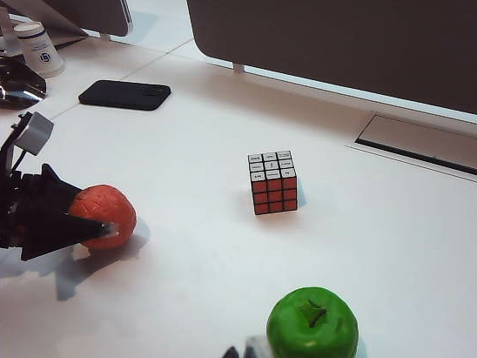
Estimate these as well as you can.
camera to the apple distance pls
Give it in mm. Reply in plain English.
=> It's about 325 mm away.
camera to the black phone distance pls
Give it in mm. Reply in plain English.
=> It's about 763 mm away.
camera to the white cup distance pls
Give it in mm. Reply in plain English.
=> It's about 818 mm away.
